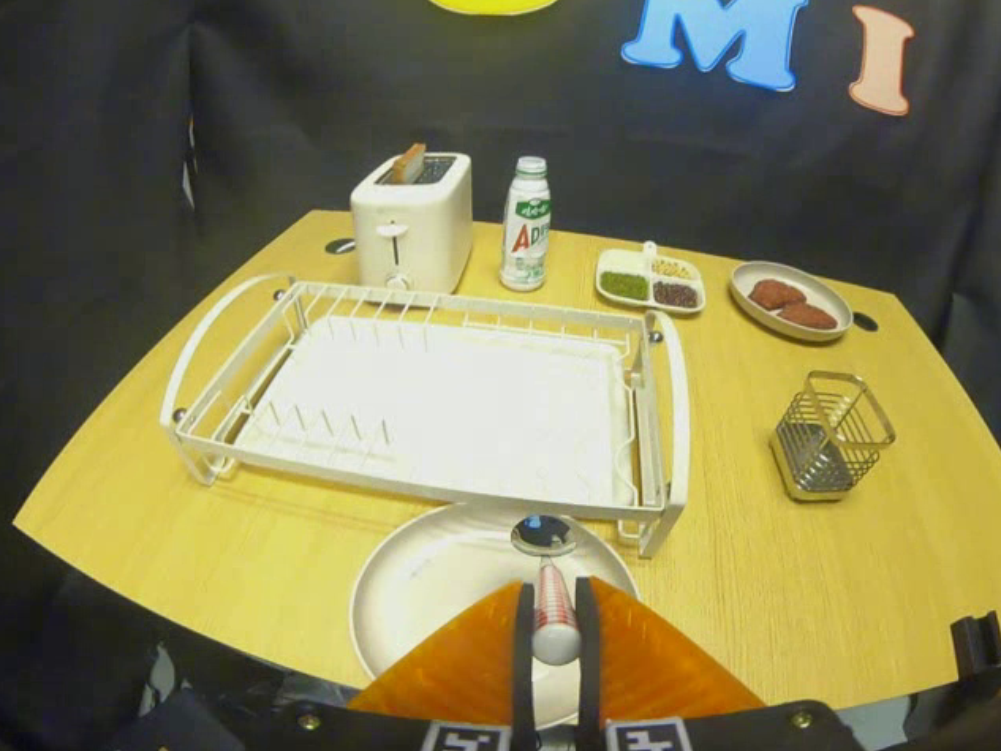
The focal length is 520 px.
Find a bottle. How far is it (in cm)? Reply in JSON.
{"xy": [525, 226], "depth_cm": 59.6}
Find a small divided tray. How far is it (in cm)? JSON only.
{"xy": [649, 283], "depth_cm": 71.6}
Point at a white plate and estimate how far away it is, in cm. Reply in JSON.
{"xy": [424, 581], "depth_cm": 32.9}
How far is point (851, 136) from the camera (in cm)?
81.6
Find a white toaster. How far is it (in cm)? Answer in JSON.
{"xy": [411, 222], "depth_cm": 54.1}
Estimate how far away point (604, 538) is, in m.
0.389
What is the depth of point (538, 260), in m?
0.641
